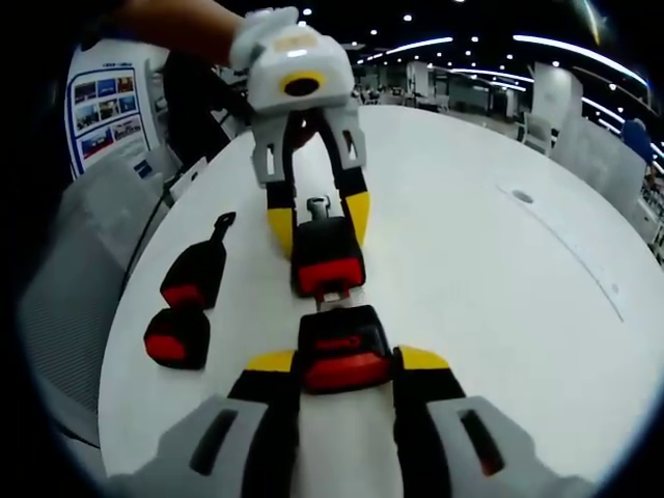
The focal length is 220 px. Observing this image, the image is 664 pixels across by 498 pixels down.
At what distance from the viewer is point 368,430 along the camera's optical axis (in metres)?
0.092

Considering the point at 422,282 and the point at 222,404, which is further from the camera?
the point at 422,282

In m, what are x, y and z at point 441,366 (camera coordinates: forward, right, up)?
(0.079, 0.044, -0.049)

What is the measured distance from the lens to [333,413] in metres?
0.102

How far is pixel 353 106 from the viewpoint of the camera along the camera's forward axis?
5.95 inches

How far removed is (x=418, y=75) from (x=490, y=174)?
5750 mm

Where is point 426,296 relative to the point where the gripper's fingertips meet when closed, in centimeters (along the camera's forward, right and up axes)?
(3.1, 6.3, 3.0)

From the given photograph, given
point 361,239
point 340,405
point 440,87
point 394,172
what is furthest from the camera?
point 440,87

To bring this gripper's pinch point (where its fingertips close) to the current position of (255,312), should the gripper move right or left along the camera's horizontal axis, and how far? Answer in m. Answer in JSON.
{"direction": "left", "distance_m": 0.069}

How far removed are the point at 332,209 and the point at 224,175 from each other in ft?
1.044

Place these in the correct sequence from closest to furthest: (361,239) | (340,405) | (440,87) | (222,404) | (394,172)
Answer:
(222,404), (340,405), (361,239), (394,172), (440,87)

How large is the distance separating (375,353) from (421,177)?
0.953 ft

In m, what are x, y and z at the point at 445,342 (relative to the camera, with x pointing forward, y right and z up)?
(0.127, 0.071, -0.059)

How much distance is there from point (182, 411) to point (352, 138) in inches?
9.74

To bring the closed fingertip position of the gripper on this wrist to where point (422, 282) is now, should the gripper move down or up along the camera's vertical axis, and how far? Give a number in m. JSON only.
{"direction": "up", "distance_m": 0.039}

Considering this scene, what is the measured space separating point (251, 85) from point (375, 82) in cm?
634.7

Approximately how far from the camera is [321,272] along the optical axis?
14.8cm

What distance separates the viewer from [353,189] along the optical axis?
17.3 centimetres

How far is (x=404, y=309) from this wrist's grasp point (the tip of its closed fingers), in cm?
5.4

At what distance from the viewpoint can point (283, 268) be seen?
0.627 feet

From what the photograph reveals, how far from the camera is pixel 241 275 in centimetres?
18.8

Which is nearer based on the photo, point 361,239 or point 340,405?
point 340,405

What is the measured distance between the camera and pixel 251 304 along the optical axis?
163 mm

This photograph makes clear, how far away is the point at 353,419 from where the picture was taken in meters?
0.098

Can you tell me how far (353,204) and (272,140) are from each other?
0.087 m

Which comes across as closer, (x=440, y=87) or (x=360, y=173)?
(x=360, y=173)

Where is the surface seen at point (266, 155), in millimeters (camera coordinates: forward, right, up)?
(159, -60, 81)
